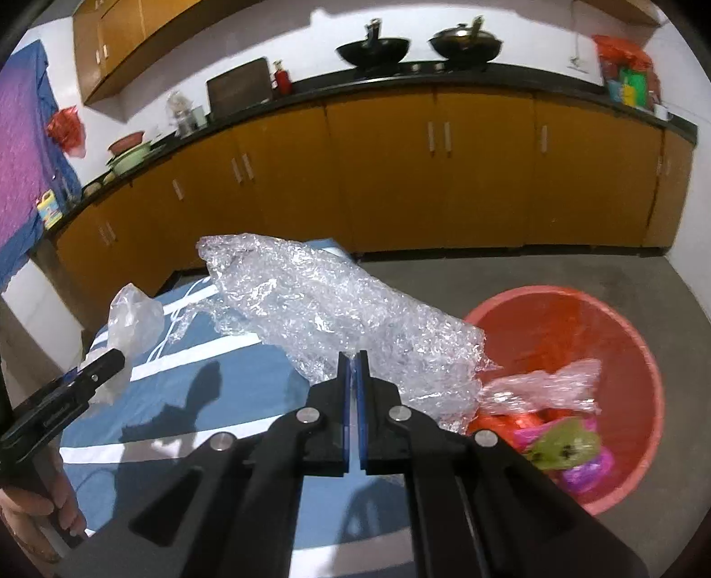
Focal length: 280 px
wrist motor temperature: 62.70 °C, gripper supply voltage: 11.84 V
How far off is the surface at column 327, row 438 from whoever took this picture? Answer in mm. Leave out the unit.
72
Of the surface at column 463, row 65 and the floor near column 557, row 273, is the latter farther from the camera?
Yes.
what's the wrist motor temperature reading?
62.70 °C
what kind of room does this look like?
it looks like a kitchen with wooden cabinets and a dark countertop.
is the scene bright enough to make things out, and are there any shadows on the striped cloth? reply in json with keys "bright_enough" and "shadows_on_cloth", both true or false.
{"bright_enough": true, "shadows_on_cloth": true}
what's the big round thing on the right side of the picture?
it's a red tub or bin with crumpled plastic bags inside.
